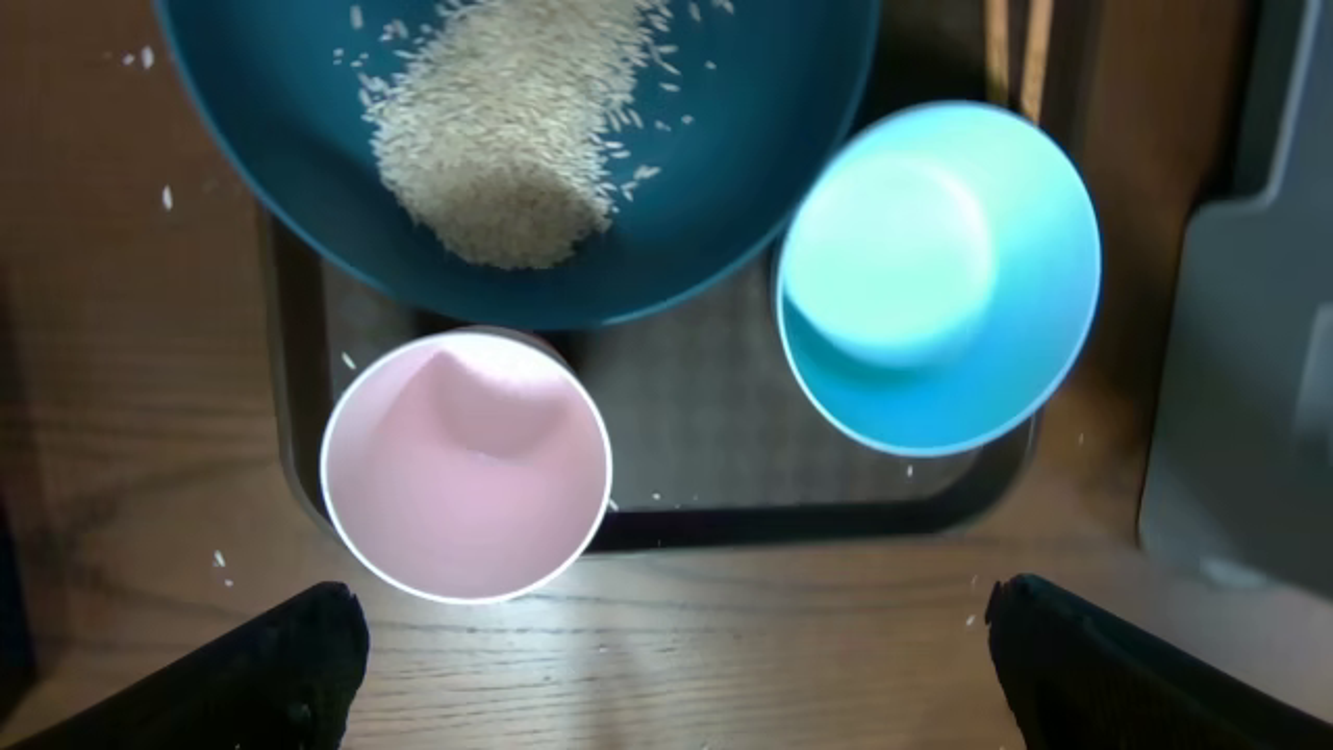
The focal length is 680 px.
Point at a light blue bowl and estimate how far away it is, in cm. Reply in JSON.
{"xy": [942, 251], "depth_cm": 27.4}
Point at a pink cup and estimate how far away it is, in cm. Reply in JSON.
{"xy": [465, 457], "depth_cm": 25.5}
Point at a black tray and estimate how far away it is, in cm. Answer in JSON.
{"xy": [742, 471], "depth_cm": 28.5}
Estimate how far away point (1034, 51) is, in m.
0.259
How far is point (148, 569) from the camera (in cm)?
25.7
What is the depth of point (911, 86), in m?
0.260
